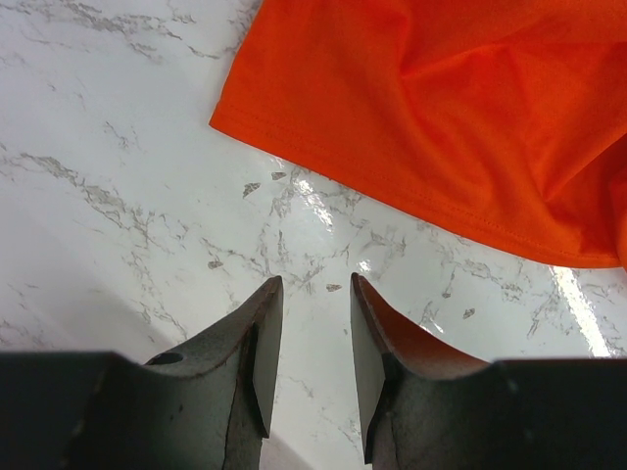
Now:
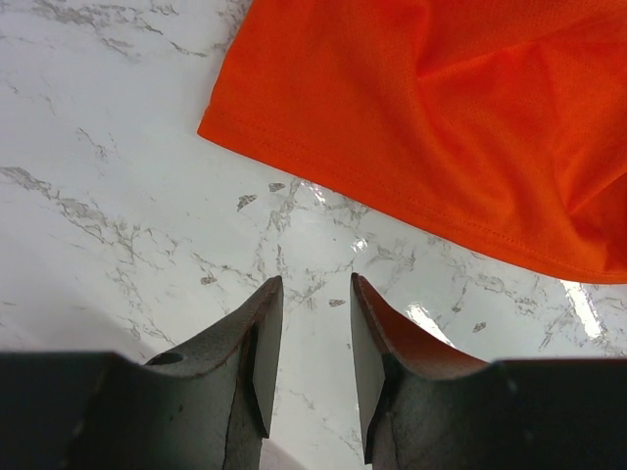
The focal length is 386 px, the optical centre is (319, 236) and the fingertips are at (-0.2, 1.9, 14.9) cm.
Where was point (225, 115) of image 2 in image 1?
[234, 109]
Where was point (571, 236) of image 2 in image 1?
[548, 221]
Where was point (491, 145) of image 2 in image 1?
[469, 136]
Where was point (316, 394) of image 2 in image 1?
[316, 381]
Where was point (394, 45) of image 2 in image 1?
[380, 47]
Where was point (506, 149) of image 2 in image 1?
[483, 139]
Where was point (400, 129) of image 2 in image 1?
[388, 122]
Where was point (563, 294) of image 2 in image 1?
[546, 280]
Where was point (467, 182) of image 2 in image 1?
[450, 170]
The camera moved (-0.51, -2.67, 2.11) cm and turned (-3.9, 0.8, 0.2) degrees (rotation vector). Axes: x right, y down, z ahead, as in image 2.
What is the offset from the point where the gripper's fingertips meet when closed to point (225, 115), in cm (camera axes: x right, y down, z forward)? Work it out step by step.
In image 1: (234, 109)
Lens distortion: small
With the camera's turn undone = (234, 109) rotated by (3.9, -0.8, -0.2) degrees = (226, 79)
Parallax in y = 79 − 115 = -36 px
Pixels from centre = 79 − 236 = -157 px
Depth = (focal length × move down − pixels from centre × move ahead) / parallax = (386 × (-2.67) − (-157) × 2.11) / (-36) = (-1030.62 − (-331.27)) / (-36) = -699.35 / (-36) = 19.4 cm
Right of the camera = (x − centre x) × depth / focal length = (225 − 319) × 19.4 / 386 = -4.7 cm
Down from the camera = (y − centre y) × depth / focal length = (115 − 236) × 19.4 / 386 = -6.1 cm
From the fingertips = (right, down, depth) − fingertips = (-4.7, -6.1, 19.4) − (-0.2, 1.9, 14.9) = (-4.5, -8.0, 4.5) cm
Between the fingers? no
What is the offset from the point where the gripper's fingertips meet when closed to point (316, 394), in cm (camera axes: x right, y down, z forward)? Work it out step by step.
In image 1: (316, 381)
Lens distortion: small
With the camera's turn undone = (316, 381) rotated by (3.9, -0.8, -0.2) degrees = (311, 352)
Parallax in y = 352 − 394 = -42 px
Pixels from centre = 352 − 236 = 116 px
Depth = (focal length × move down − pixels from centre × move ahead) / parallax = (386 × (-2.67) − 116 × 2.11) / (-42) = (-1030.62 − 244.76) / (-42) = -1275.38 / (-42) = 30.4 cm
Right of the camera = (x − centre x) × depth / focal length = (316 − 319) × 30.4 / 386 = -0.2 cm
Down from the camera = (y − centre y) × depth / focal length = (394 − 236) × 30.4 / 386 = 12.4 cm
From the fingertips = (right, down, depth) − fingertips = (-0.2, 12.4, 30.4) − (-0.2, 1.9, 14.9) = (0.0, 10.5, 15.5) cm
Between the fingers? no
